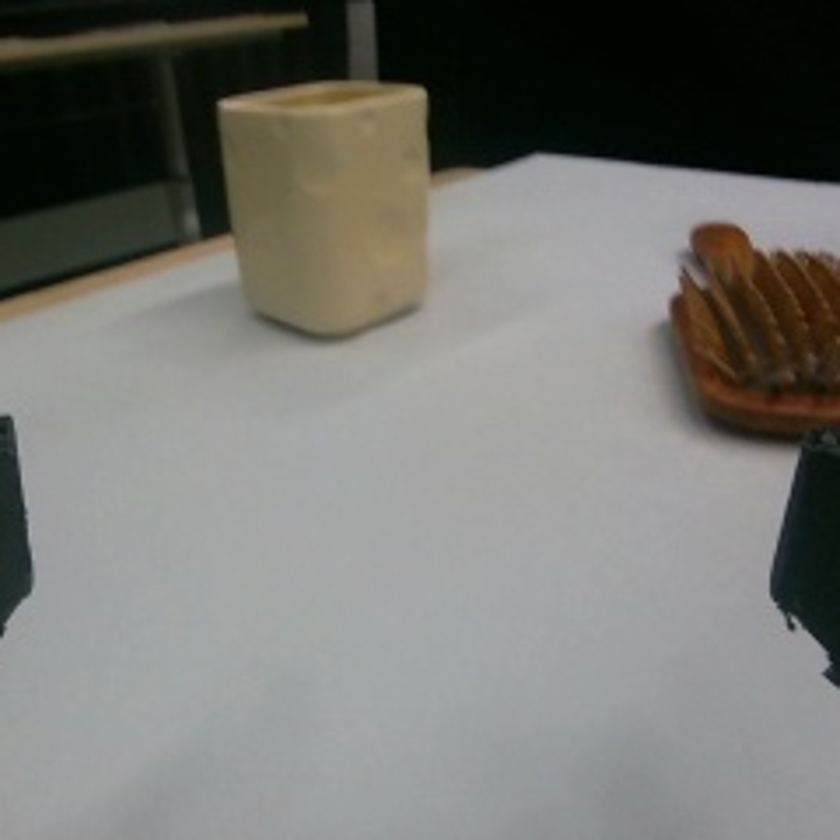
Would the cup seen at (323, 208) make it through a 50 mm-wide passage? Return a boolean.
false
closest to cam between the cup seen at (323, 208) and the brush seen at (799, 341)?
the brush
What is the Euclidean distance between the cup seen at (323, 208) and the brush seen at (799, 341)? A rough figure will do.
0.20 m
